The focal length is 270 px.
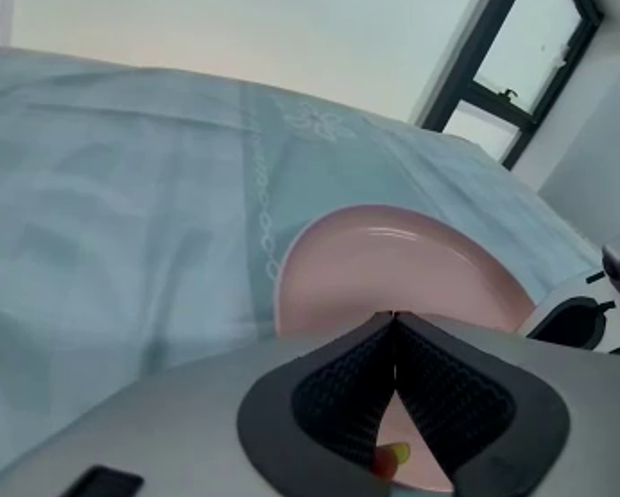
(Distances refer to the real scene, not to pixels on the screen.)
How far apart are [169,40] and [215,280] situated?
818 mm

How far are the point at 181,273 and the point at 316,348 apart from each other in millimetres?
150

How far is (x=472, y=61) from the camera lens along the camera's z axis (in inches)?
30.78

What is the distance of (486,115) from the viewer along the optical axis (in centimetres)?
112.1

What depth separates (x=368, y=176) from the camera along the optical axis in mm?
380

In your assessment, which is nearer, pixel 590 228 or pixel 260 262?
pixel 260 262

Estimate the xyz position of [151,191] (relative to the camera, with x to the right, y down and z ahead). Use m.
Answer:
(-0.149, -0.046, 0.246)

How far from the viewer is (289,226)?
0.880 ft

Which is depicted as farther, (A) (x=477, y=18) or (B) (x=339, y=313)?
(A) (x=477, y=18)

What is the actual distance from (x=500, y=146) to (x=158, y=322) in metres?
1.888

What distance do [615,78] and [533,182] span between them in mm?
852

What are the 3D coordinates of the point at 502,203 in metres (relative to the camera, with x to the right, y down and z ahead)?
(0.396, -0.078, 0.464)

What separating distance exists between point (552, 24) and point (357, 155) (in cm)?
151.3

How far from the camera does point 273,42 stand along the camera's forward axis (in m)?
0.708

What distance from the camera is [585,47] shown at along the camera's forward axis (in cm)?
75.8

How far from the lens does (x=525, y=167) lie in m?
1.327

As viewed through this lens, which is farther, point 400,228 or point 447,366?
point 400,228

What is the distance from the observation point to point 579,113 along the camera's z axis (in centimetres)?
92.8

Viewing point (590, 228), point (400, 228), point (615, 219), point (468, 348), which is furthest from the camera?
point (590, 228)

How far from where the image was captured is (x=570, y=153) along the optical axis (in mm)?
1134

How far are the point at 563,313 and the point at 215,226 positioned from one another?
29.0 cm

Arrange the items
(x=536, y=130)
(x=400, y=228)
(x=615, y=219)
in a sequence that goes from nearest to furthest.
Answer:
1. (x=400, y=228)
2. (x=536, y=130)
3. (x=615, y=219)

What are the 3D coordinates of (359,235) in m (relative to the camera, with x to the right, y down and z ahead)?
(0.047, -0.011, 0.265)
